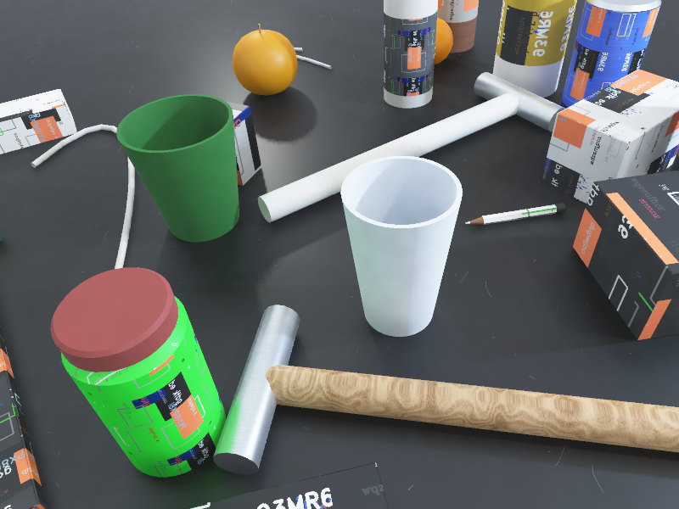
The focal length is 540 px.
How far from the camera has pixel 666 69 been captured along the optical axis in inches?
25.74

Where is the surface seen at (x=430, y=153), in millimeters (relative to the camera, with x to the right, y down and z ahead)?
(94, -105, 553)

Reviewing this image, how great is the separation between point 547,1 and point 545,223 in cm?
24.9

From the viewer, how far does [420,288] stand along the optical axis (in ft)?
1.13

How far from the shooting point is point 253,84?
633 millimetres

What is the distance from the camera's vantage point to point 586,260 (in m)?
0.42

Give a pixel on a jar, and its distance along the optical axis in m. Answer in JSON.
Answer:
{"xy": [141, 369], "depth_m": 0.250}

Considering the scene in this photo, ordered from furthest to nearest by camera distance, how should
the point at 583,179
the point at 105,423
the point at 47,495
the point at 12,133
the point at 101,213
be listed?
the point at 12,133, the point at 101,213, the point at 583,179, the point at 47,495, the point at 105,423

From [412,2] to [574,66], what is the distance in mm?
179

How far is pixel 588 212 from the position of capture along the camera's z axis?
1.336ft

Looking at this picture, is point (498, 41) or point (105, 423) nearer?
point (105, 423)

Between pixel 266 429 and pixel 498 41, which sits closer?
pixel 266 429

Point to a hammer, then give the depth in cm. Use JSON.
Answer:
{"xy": [418, 142], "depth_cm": 52.8}

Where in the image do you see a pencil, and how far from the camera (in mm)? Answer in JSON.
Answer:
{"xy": [519, 215], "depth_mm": 463}

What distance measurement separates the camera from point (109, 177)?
55.5 cm

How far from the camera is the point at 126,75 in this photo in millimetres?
737

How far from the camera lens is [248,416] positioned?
315 mm

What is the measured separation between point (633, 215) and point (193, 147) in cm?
31.4

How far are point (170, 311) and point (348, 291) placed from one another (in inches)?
7.31

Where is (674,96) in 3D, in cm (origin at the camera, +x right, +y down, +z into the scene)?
(29.2, -13.8, 46.7)
